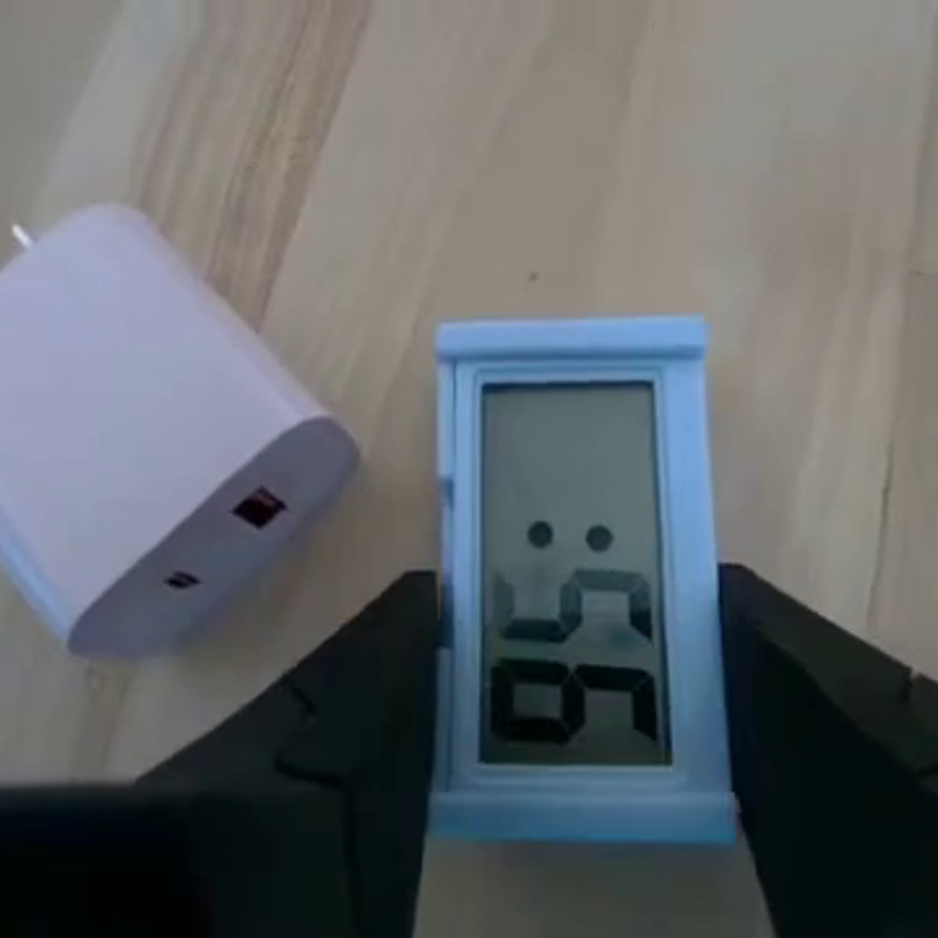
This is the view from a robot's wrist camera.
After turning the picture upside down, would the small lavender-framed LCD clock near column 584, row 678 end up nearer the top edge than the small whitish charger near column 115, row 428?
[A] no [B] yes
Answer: B
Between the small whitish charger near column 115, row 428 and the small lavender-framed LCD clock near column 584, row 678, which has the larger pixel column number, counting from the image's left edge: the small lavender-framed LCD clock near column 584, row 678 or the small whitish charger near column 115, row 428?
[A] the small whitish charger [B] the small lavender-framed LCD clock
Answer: B
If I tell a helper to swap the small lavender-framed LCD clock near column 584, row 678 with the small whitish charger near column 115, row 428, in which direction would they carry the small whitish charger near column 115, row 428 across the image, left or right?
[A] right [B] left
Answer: A
